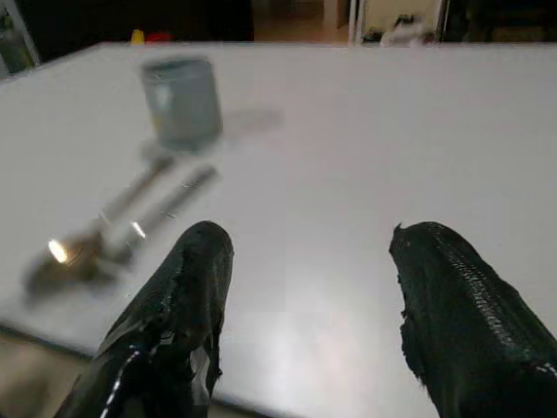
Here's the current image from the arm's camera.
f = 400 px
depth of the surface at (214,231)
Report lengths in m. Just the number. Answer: 0.093
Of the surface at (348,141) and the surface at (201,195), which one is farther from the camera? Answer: surface at (348,141)
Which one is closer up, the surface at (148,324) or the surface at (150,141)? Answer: surface at (148,324)
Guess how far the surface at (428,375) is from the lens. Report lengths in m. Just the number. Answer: 0.079
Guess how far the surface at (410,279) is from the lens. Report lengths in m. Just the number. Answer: 0.091
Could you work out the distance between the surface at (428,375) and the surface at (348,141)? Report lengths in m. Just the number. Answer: 0.347
